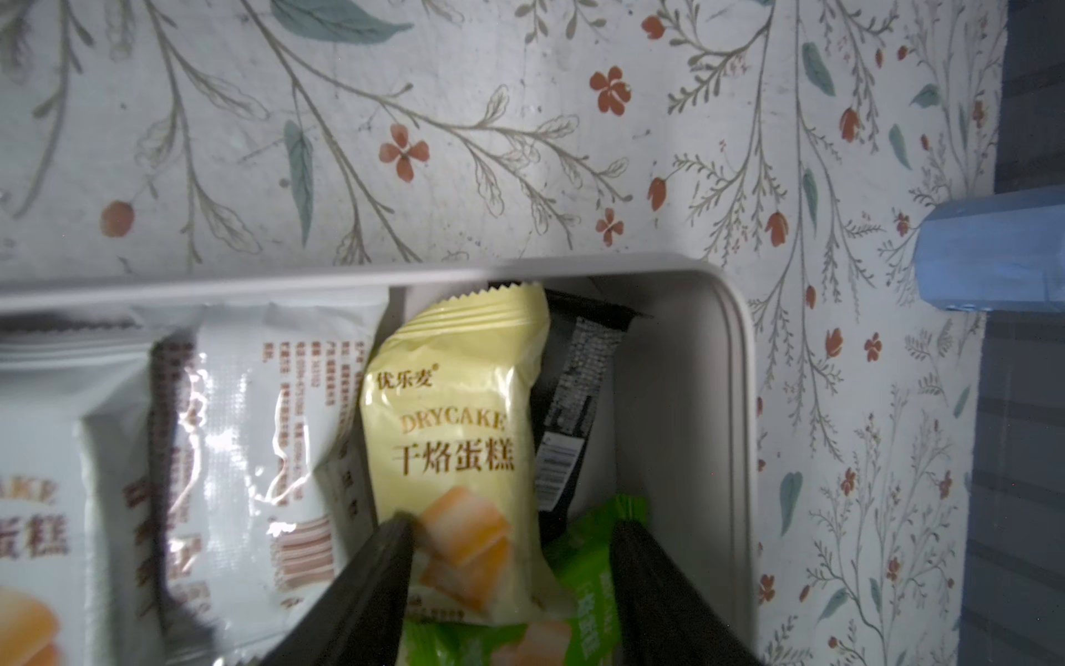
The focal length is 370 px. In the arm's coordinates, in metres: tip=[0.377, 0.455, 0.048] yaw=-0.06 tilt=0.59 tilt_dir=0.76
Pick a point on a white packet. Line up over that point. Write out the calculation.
White packet: at (79, 614)
Spot straight below the gripper: (518, 539)
Offset right in the image ~ -0.085 m
Offset up in the image ~ 0.001 m
Image right, in the arm's axes = (cos(yaw), sin(yaw)) = (cos(-0.06), sin(-0.06)) = (0.998, -0.060)
Image up, in the arm's axes = (-sin(yaw), cos(yaw)) = (0.060, 0.998)
Move = offset right * image right + offset up * image up = -0.085 * (0.998, -0.060) + 0.001 * (0.060, 0.998) = (-0.085, 0.006) m
Target = tip + move = (0.377, 0.455) + (-0.085, 0.006) = (0.292, 0.461) m
Distance to move = sqrt((-0.085)**2 + 0.006**2) = 0.085 m
Lined up to begin with (within 0.02 m)? 0.085 >= 0.02, so no
